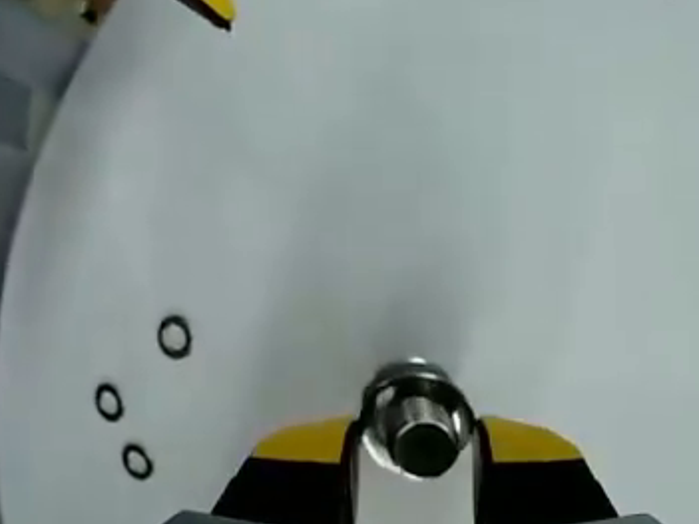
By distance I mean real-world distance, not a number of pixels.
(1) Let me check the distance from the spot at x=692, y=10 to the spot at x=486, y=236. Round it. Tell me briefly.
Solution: It's about 23 centimetres.
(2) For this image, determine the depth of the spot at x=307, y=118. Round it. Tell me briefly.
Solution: Somewhere near 18 centimetres.
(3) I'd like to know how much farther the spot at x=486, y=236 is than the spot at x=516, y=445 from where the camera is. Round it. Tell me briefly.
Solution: Around 9 centimetres, I think.
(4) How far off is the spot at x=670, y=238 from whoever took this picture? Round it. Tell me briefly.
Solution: The spot at x=670, y=238 sits about 16 centimetres away.
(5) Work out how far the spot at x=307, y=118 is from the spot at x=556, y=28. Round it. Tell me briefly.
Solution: Estimated: 14 centimetres.
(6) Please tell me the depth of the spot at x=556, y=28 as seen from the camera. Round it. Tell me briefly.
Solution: 18 centimetres or so.
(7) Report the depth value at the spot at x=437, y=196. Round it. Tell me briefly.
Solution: 17 centimetres from the camera.
